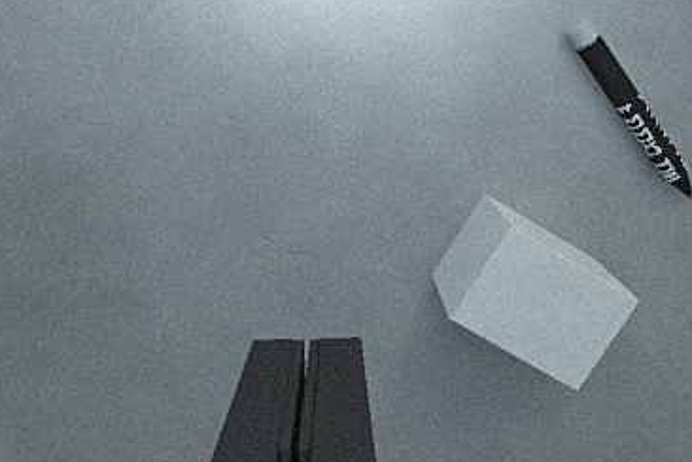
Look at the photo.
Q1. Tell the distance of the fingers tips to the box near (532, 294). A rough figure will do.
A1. Distance is 0.18 meters.

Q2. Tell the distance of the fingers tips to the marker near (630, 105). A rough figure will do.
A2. Distance is 0.24 meters.

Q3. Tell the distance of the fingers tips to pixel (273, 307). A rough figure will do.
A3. Distance is 0.21 meters.

